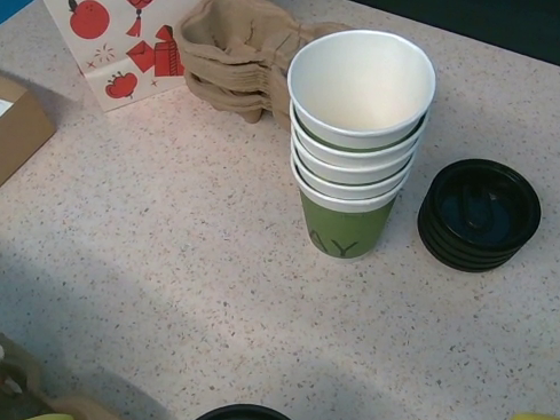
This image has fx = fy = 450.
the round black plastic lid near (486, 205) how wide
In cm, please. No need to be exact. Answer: Somewhere near 9 cm.
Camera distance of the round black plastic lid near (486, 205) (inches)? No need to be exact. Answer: The round black plastic lid near (486, 205) sits about 15 in away.
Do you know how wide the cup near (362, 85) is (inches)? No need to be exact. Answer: Approximately 3 in.
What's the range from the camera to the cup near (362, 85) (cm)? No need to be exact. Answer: Approximately 30 cm.
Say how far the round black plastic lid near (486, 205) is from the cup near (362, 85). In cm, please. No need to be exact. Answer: 16 cm or so.
